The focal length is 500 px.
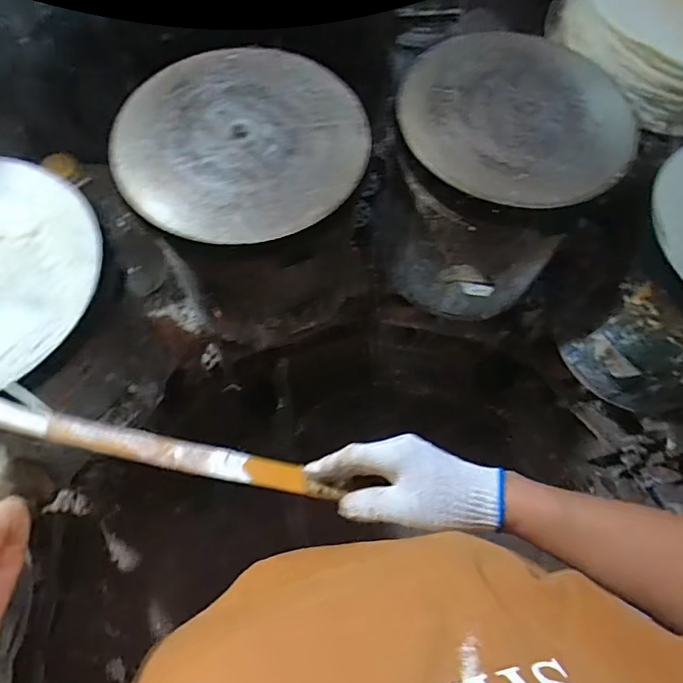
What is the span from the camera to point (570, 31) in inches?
29.90

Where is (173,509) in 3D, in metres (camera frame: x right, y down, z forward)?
(-0.413, 0.415, 1.243)

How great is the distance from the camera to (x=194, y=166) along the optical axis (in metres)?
0.670

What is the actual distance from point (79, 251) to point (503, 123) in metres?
0.581

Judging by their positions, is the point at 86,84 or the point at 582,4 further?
the point at 86,84

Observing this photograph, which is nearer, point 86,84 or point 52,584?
point 86,84

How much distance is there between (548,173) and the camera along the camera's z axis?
0.661 meters

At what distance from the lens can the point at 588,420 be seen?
1.101 m

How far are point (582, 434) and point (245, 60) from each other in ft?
3.296

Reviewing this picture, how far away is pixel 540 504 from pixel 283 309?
0.538 meters

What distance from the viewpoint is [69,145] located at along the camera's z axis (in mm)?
996

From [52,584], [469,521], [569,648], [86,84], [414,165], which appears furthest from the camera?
[52,584]

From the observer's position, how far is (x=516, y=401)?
1.230 meters

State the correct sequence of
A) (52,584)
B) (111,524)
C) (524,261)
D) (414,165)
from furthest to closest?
1. (111,524)
2. (52,584)
3. (524,261)
4. (414,165)

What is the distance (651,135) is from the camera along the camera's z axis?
29.15 inches

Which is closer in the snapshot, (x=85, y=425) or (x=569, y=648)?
(x=569, y=648)

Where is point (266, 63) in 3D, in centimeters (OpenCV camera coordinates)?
(-10.7, -39.5, 71.6)

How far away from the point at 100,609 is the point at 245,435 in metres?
0.500

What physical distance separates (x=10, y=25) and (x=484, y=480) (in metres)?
0.965

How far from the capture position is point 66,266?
62.4cm

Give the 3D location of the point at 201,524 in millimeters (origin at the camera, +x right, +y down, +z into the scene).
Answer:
(-346, 451, 1245)

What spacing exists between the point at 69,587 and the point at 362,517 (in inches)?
39.31

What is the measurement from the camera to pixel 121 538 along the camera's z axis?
1184 mm
